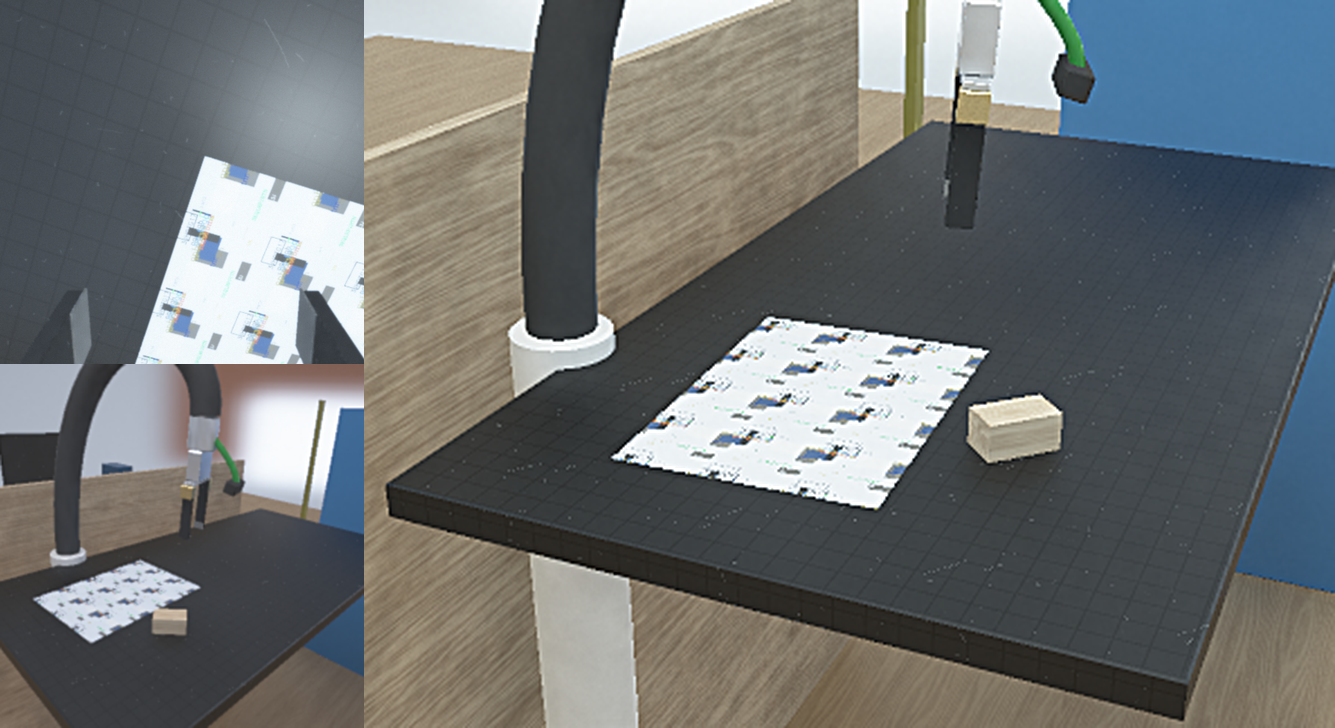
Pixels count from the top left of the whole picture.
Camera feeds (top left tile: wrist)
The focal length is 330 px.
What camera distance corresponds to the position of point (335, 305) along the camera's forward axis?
0.265m

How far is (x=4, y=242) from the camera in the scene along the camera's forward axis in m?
0.259

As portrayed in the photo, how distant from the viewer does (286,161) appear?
0.760ft

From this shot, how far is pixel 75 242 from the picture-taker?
25.7cm

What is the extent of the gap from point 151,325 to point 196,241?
3.35 inches

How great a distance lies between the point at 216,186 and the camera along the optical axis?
0.239 meters

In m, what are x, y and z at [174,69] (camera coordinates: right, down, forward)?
(-0.005, -0.074, 0.216)

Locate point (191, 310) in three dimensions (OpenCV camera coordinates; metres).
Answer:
(0.008, 0.105, 0.272)

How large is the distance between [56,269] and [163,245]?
87 mm

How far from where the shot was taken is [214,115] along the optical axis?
22.4 centimetres

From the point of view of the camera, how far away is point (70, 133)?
0.759ft

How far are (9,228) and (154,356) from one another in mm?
159

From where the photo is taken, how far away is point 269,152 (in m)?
0.230

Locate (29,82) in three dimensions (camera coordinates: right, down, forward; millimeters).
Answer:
(-101, -66, 222)

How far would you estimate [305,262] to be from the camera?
25.5cm
